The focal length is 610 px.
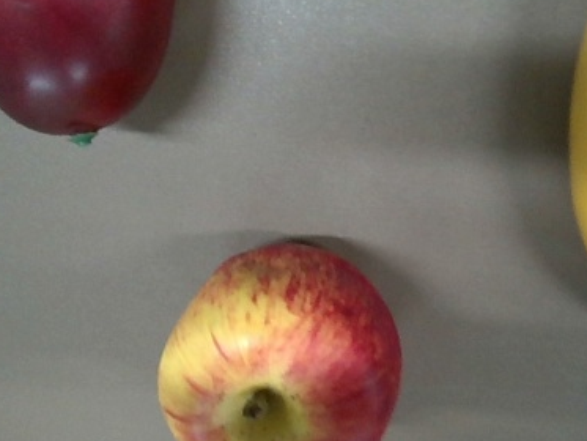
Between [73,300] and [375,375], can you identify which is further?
[73,300]

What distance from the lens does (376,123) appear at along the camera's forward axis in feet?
0.654

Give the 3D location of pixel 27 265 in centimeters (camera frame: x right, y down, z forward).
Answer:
(-10.3, 1.8, 24.3)

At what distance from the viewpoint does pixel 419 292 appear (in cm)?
21.3

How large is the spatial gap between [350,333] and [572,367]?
9.5cm

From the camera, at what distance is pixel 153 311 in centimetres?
23.7

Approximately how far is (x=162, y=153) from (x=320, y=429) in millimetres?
110

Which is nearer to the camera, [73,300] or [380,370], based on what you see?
[380,370]

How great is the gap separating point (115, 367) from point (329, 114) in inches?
5.29

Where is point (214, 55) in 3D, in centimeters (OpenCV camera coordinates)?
(-2.5, -5.4, 20.4)

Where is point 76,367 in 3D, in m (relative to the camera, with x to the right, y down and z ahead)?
(-0.088, 0.060, 0.252)

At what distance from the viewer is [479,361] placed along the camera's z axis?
0.215 meters

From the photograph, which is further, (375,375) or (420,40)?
(420,40)

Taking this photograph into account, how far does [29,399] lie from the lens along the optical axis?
0.262 m

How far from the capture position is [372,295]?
192mm

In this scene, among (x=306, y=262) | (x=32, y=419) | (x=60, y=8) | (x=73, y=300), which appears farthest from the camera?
(x=32, y=419)

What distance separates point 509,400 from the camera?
21.7 cm

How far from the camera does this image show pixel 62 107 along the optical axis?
0.564 ft

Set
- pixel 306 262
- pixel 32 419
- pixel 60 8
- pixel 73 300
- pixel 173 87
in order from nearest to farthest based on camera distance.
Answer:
pixel 60 8 < pixel 306 262 < pixel 173 87 < pixel 73 300 < pixel 32 419

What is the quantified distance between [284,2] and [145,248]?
3.95 inches

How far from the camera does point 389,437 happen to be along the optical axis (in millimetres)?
231

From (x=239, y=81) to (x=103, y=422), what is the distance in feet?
0.506

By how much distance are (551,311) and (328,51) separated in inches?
4.56
